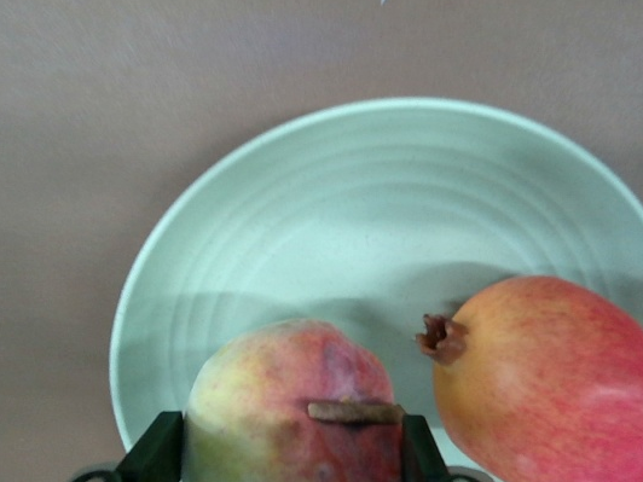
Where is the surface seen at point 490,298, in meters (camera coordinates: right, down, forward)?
(0.059, 0.020, 0.163)

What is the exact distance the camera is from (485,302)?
16.3 centimetres

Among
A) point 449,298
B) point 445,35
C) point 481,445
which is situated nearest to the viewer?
point 481,445

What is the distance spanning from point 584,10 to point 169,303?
19.2 centimetres

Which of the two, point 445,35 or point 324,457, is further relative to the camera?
point 445,35

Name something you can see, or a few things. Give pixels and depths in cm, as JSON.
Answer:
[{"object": "pale green round plate", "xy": [336, 212], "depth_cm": 18.7}, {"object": "pomegranate", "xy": [554, 387], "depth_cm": 13.4}, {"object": "peach", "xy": [294, 434], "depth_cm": 12.4}]

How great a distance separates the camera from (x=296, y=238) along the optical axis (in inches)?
7.45

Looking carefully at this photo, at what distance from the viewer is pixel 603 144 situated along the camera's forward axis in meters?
0.187

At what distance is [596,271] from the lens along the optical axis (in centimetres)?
18.9

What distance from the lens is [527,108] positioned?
183 millimetres

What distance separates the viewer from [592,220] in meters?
0.179

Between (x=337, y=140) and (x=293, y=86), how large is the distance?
2.9 centimetres

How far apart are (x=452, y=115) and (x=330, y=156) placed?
0.045m

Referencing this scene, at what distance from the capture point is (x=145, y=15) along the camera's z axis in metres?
0.172

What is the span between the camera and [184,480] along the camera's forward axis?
0.445 ft

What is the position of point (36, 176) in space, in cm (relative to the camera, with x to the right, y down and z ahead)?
(-11.3, -2.5, 18.6)

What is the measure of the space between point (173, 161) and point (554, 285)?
14.9 cm

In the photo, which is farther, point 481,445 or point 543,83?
point 543,83
